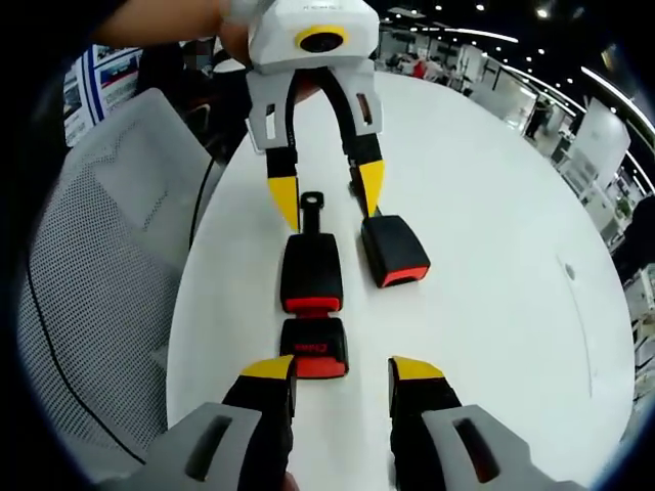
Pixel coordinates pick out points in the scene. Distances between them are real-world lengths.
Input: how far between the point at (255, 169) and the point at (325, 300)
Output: 24.9 centimeters
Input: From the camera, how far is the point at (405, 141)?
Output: 39.0 centimeters
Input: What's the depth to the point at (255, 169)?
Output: 30.8 centimeters
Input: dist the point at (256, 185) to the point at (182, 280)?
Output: 16.5 centimeters
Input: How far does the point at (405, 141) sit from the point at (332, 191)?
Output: 23.7 centimeters
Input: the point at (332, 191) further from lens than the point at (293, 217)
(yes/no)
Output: yes
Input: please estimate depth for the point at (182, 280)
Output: 19.7 centimeters
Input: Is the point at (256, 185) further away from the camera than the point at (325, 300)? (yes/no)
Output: yes
